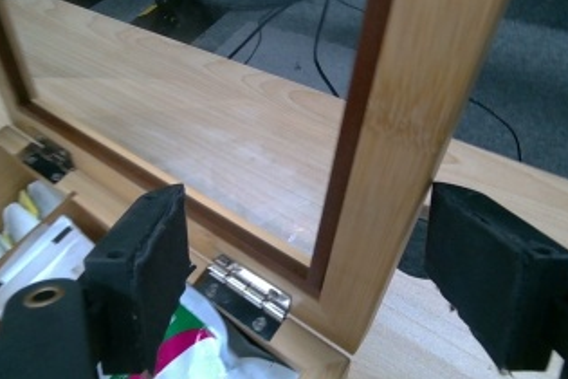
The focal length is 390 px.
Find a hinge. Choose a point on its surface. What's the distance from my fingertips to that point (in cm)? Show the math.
Where the fingertips would meet: pixel (304, 203), depth: about 11.2 cm
Hinge: pixel (238, 291), depth: about 15.7 cm
Ahead = object depth - fingertip depth = 15.7 - 11.2 = 4.5 cm
Right of the fingertips: about -2.3 cm
Down from the fingertips: about 3.8 cm
Straight-line distance = sqrt(ahead^2 + right^2 + down^2) = sqrt(4.5^2 + (-2.3)^2 + 3.8^2) = 6.3 cm
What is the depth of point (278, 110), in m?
0.316
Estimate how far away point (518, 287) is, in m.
0.067
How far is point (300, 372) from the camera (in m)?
0.137
